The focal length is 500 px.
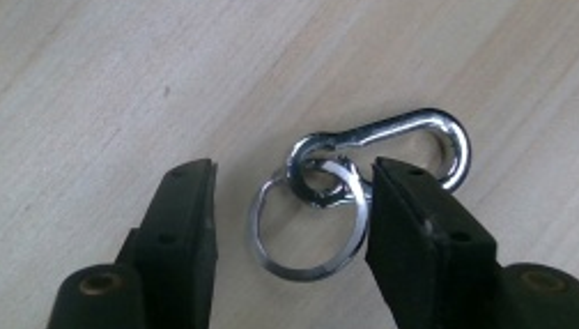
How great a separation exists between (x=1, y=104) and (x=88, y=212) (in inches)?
1.34

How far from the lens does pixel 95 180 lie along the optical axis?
0.396 feet

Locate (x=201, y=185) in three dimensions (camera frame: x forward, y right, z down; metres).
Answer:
(0.090, -0.016, 0.004)

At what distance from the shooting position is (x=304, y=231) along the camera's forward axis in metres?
0.13

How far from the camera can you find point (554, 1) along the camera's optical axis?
14.0 centimetres

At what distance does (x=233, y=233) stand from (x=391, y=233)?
48 millimetres

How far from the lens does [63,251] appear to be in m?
0.12

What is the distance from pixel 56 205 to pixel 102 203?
1.1cm

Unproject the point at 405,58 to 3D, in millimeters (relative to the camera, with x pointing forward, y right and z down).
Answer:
(134, 30, -28)

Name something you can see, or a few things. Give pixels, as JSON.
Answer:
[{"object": "key ring", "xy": [306, 226]}]

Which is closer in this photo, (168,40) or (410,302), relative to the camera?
(410,302)

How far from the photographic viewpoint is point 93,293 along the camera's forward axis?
65 mm

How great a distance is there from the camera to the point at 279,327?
129 mm

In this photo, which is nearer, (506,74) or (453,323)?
(453,323)

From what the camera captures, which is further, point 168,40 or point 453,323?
point 168,40

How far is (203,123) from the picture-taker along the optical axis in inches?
4.92

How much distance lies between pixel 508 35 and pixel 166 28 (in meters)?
0.09

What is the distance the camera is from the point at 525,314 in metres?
0.07
